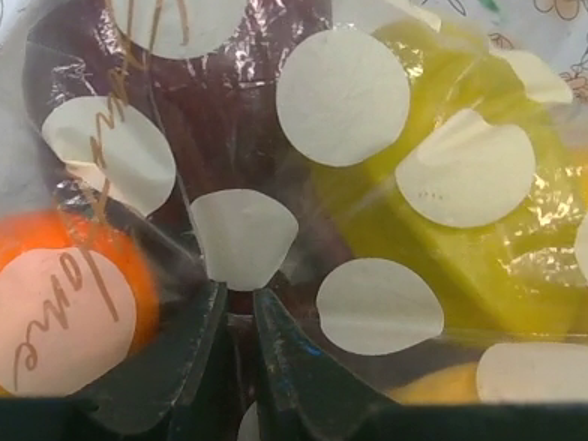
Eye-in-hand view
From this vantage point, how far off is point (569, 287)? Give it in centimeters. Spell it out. fourteen centimetres
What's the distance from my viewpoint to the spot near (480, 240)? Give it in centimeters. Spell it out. fourteen centimetres
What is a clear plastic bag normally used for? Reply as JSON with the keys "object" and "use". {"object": "clear plastic bag", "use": "holding and carrying items while keeping them visible"}
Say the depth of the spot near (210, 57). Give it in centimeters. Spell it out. thirteen centimetres
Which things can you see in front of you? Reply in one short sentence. I can see clear plastic with pale dots and brown lettering, dark purple, yellow-green and orange items under it, and a white surface with a floral outline pattern.
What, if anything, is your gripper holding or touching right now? The tips of my gripper are at the clear plastic with pale round spots, but I can't tell whether they have a grip on it.
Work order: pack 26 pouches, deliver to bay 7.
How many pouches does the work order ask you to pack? The work order asks for 26 pouches.
